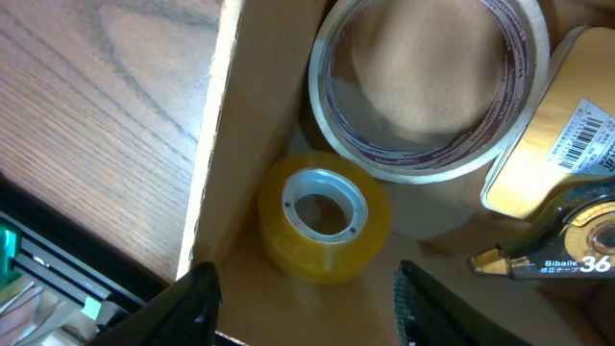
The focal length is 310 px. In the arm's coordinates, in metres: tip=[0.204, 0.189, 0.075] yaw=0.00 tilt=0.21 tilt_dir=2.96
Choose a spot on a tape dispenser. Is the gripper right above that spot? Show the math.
Tape dispenser: pixel (567, 208)
Spot straight below the gripper: (320, 231)
Offset right in the image ~ 0.096 m
Offset up in the image ~ 0.008 m
Image right, in the arm's axes = (cos(yaw), sin(yaw)) = (cos(0.00), sin(0.00)) = (1.000, 0.000)
Image up, in the arm's axes = (-sin(yaw), cos(yaw)) = (0.000, 1.000)
Move = offset right * image right + offset up * image up = 0.096 * (1.000, 0.000) + 0.008 * (0.000, 1.000) = (0.096, 0.008) m
Target = tip + move = (0.204, 0.189) + (0.096, 0.008) = (0.300, 0.197) m
Distance to move = sqrt(0.096**2 + 0.008**2) = 0.096 m
Lined up (within 0.02 m)? 0.096 >= 0.02, so no
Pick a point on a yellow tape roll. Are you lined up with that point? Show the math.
Yellow tape roll: pixel (326, 216)
Spot straight below the gripper: (320, 231)
Offset right in the image ~ -0.002 m
Offset up in the image ~ -0.010 m (measured in the arm's xy plane; from this camera angle, the point appears above the landing spot)
Image right, in the arm's axes = (cos(yaw), sin(yaw)) = (cos(0.00), sin(0.00)) = (1.000, 0.000)
Image up, in the arm's axes = (-sin(yaw), cos(yaw)) = (0.000, 1.000)
Move = offset right * image right + offset up * image up = -0.002 * (1.000, 0.000) + (-0.010) * (0.000, 1.000) = (-0.002, -0.010) m
Target = tip + move = (0.204, 0.189) + (-0.002, -0.010) = (0.202, 0.179) m
Distance to move = sqrt((-0.002)**2 + (-0.010)**2) = 0.010 m
Lined up (within 0.02 m)? 0.010 < 0.02, so yes
